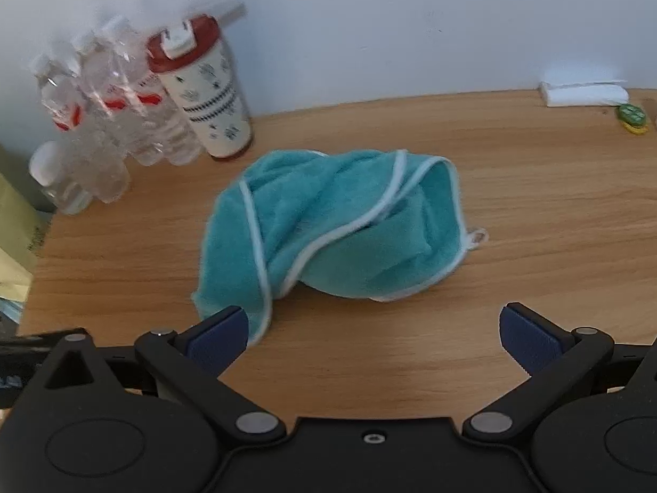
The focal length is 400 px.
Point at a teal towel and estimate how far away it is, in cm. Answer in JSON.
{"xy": [358, 224], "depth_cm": 34.1}
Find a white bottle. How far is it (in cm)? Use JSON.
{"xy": [145, 91], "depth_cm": 40.5}
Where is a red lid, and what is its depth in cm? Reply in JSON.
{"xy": [207, 31], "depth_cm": 37.3}
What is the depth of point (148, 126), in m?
0.447
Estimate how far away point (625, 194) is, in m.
0.408
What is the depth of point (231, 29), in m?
0.428
